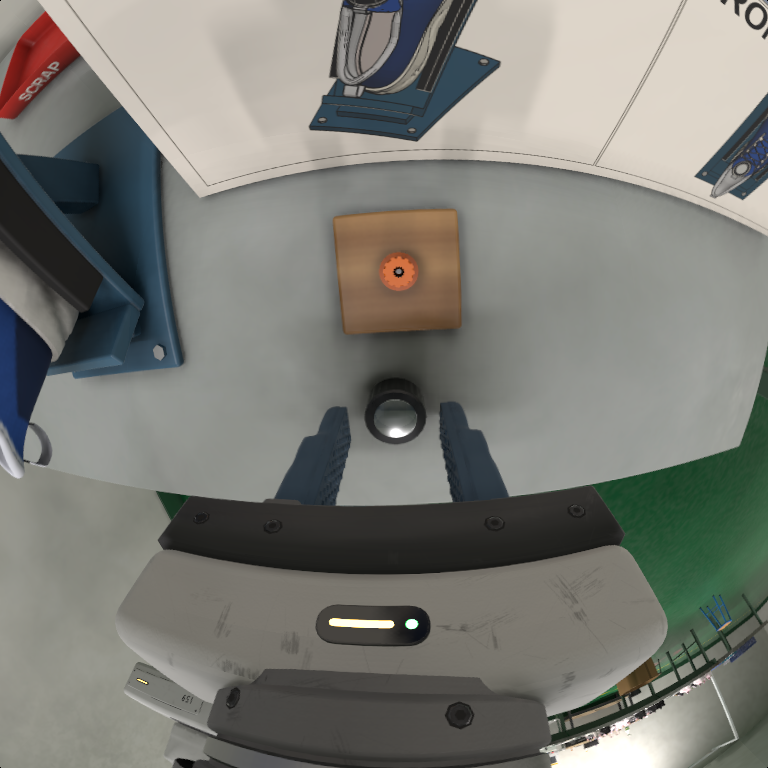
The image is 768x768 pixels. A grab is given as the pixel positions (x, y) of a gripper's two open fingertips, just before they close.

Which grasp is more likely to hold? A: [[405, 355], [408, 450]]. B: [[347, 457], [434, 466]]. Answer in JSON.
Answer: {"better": "A", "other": "misses"}

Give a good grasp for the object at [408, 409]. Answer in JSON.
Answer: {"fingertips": [[346, 404], [442, 407]]}

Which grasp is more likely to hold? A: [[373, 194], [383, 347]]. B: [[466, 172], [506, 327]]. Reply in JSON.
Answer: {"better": "A", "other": "misses"}

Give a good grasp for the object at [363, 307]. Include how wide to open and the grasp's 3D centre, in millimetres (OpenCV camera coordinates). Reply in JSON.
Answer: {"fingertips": [[318, 277], [478, 268]], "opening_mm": 81, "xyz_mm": [7, -56, 155]}

